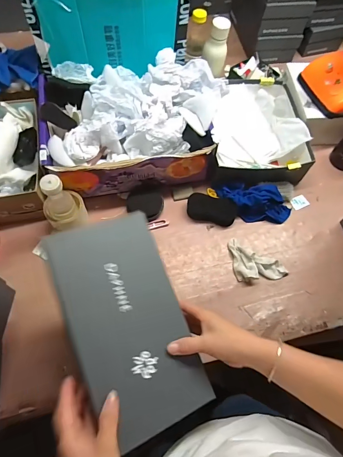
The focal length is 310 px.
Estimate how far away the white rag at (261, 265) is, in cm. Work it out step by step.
Opposite edges: (227, 245), (288, 274)
Physical size ≈ 16.2 cm
Size in the image = √((288 − 227)² + (274 − 245)²) = 68 px
Distance from the camera = focal length × physical size / size in the image = 310 × 16.2 / 68 = 73.9 cm
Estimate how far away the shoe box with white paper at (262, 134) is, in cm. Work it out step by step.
Opposite edges: (255, 83), (255, 185)
Physical size ≈ 28.3 cm
Size in the image = 185 − 83 = 102 px
Distance from the camera = focal length × physical size / size in the image = 310 × 28.3 / 102 = 86.0 cm
